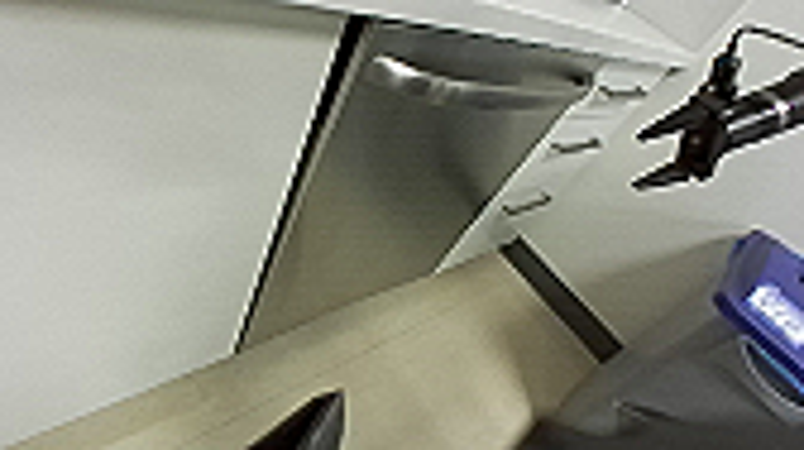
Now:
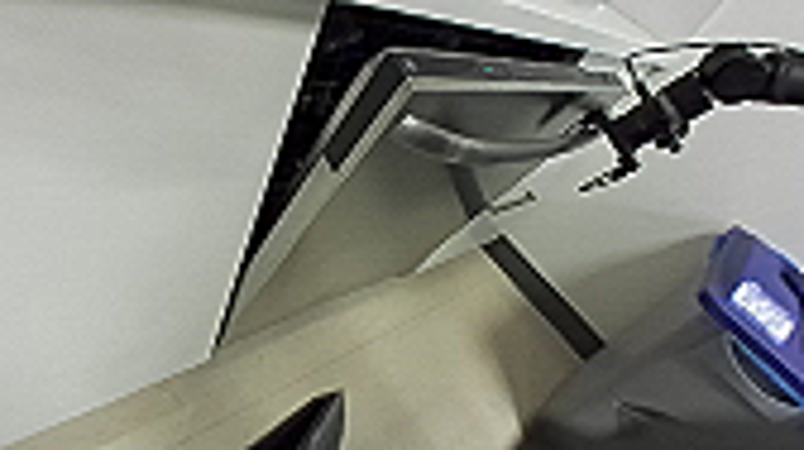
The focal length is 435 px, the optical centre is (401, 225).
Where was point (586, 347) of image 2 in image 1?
[604, 350]
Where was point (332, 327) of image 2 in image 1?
[350, 326]
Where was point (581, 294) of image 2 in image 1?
[599, 297]
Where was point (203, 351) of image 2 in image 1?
[227, 346]
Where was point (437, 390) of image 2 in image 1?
[453, 389]
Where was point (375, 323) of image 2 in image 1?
[392, 322]
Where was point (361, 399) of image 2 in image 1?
[375, 398]
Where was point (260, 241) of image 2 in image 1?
[279, 238]
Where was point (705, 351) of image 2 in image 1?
[722, 354]
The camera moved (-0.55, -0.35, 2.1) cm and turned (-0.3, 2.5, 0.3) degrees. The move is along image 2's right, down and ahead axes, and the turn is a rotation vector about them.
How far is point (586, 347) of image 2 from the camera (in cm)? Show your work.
Match in image 1: (604, 350)
Lens distortion: small
Corrected for the turn = (604, 350) rotated by (0.3, -2.5, -0.3) degrees = (582, 344)
Shift in x = 582 - 586 = -4 px, too small to triangulate
Depth by eye ≈ 148.5 cm
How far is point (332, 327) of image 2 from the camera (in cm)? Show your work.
Match in image 1: (350, 326)
Lens distortion: small
Corrected for the turn = (350, 326) rotated by (0.3, -2.5, -0.3) degrees = (331, 325)
Shift in y = 325 - 327 = -2 px, too small to triangulate
Depth by eye ≈ 116.2 cm
